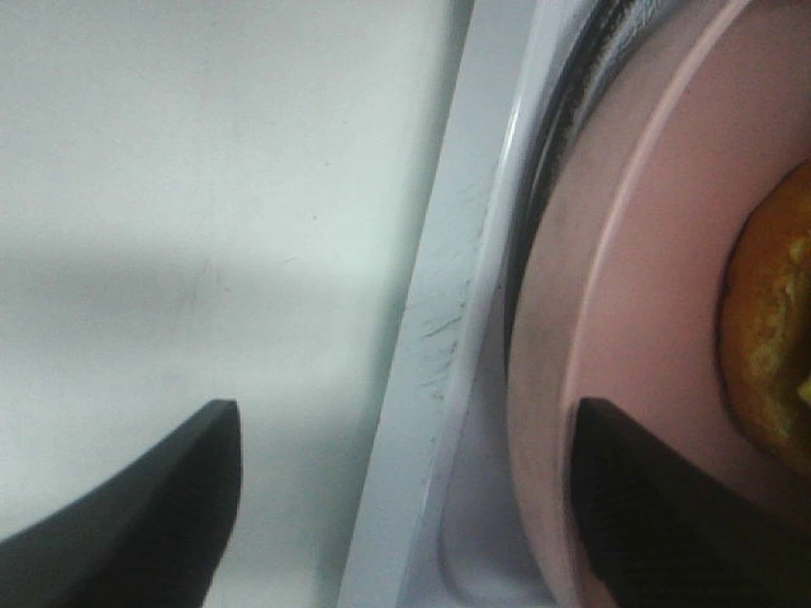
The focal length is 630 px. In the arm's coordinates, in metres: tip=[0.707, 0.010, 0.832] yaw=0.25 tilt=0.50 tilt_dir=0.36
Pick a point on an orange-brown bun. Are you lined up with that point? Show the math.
Orange-brown bun: at (767, 298)
Spot straight below the gripper: (275, 317)
Gap right in the picture: about 0.112 m
Gap up in the picture: about 0.011 m
Picture right, in the arm's axes = (cos(yaw), sin(yaw)) = (cos(0.25), sin(0.25)) = (0.969, 0.247)
Picture up, in the arm's axes = (-sin(yaw), cos(yaw)) = (-0.247, 0.969)
Move = gap right * picture right + gap up * picture up = 0.112 * (0.969, 0.247) + 0.011 * (-0.247, 0.969) = (0.106, 0.038) m
New position = tip + move = (0.707, 0.010) + (0.106, 0.038) = (0.813, 0.048) m
Length of the move = sqrt(0.106^2 + 0.038^2) = 0.113 m
Lined up (within 0.02 m)? 0.113 >= 0.02, so no
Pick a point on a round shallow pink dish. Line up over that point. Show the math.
Round shallow pink dish: at (700, 126)
Spot straight below the gripper: (275, 317)
Gap right in the picture: about 0.102 m
Gap up in the picture: about 0.055 m
Picture right, in the arm's axes = (cos(yaw), sin(yaw)) = (cos(0.25), sin(0.25)) = (0.969, 0.247)
Picture up, in the arm's axes = (-sin(yaw), cos(yaw)) = (-0.247, 0.969)
Move = gap right * picture right + gap up * picture up = 0.102 * (0.969, 0.247) + 0.055 * (-0.247, 0.969) = (0.085, 0.078) m
New position = tip + move = (0.707, 0.010) + (0.085, 0.078) = (0.792, 0.088) m
Length of the move = sqrt(0.085^2 + 0.078^2) = 0.115 m
Lined up before the move (within 0.02 m)? 0.115 >= 0.02, so no
